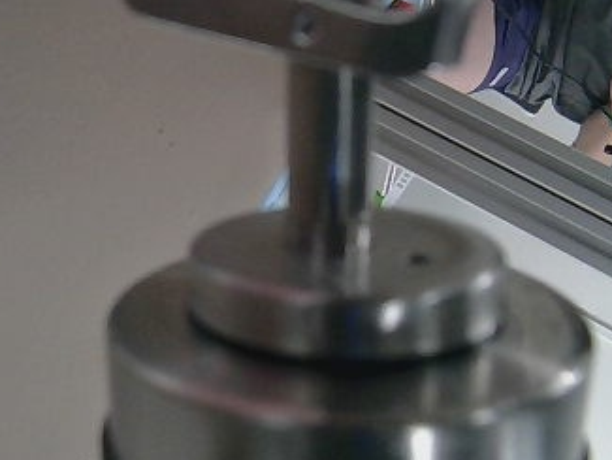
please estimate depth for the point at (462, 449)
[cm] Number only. 18.2
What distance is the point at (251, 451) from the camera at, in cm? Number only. 17.2
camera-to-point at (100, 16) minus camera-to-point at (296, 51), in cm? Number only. 16.0
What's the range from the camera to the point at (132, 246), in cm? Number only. 47.7
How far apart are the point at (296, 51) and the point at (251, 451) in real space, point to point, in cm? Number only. 8.2
